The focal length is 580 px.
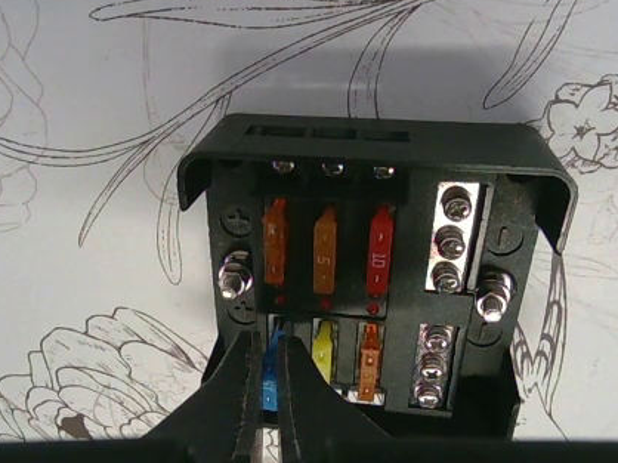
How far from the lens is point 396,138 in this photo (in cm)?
14.4

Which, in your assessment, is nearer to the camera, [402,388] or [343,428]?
[343,428]

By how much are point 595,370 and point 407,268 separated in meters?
0.086

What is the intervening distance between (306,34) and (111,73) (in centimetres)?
5.5

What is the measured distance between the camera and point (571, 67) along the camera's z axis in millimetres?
145

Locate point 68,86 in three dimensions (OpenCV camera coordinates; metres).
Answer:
(-0.068, -0.041, 0.163)

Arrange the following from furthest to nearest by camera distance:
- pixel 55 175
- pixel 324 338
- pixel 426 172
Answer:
pixel 55 175, pixel 324 338, pixel 426 172

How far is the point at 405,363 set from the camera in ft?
0.503

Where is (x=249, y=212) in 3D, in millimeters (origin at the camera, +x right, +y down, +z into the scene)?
(-15, -5, 145)

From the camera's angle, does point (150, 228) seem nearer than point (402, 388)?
No

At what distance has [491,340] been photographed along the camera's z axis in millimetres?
153

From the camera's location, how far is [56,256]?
19.1cm

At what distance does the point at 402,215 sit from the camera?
13.6 cm

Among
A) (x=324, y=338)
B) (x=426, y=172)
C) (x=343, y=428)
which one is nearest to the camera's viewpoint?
(x=343, y=428)

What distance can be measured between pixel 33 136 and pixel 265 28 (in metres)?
0.078

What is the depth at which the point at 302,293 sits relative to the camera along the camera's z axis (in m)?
0.149

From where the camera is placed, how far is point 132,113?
164mm

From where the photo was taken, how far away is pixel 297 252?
0.146m

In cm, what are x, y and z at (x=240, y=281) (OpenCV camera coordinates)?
(-1.8, 1.3, 14.8)

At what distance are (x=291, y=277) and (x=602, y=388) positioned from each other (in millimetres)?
113

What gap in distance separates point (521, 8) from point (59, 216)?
0.474 ft

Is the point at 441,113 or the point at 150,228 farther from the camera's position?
the point at 150,228
